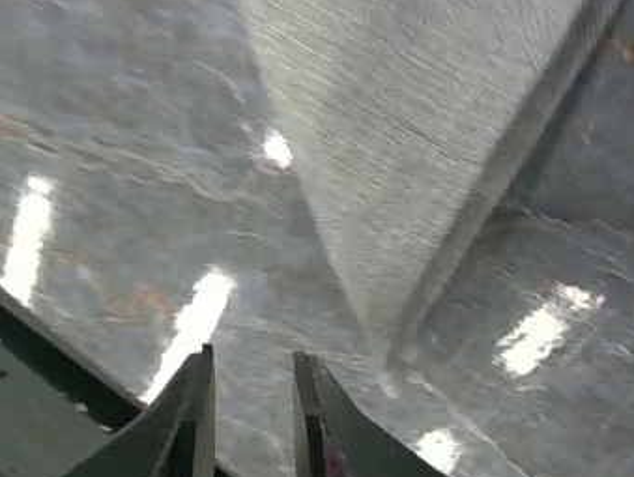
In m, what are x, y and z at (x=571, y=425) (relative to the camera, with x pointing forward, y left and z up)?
(0.179, -0.061, -0.045)

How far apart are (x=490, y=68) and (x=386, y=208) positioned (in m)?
0.041

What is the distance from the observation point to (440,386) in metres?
0.190

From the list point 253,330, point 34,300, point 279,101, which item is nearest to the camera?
point 279,101

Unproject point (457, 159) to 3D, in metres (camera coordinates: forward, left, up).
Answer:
(0.167, -0.031, 0.017)

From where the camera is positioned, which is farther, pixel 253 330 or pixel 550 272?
pixel 253 330

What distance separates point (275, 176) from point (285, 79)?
2.5 cm

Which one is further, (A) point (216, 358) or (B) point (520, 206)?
(A) point (216, 358)

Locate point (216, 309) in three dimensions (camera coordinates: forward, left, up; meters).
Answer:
(0.213, 0.030, -0.021)

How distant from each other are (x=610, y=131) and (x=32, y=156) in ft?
0.534

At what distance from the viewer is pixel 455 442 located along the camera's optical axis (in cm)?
19.4

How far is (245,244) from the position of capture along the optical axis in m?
0.200

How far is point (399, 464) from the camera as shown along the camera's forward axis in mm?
88

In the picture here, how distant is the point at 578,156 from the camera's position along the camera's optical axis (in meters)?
0.156

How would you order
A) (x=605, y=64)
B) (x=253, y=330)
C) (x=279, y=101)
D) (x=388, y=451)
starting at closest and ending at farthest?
(x=388, y=451), (x=605, y=64), (x=279, y=101), (x=253, y=330)

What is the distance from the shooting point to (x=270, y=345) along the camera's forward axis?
8.24 inches

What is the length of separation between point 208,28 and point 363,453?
0.406 ft

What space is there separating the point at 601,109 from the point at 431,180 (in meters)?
0.039

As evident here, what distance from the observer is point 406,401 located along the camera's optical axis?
0.644 ft

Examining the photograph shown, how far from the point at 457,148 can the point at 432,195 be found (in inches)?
0.50

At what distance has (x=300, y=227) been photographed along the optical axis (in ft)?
0.626

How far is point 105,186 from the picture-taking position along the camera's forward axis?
214 millimetres
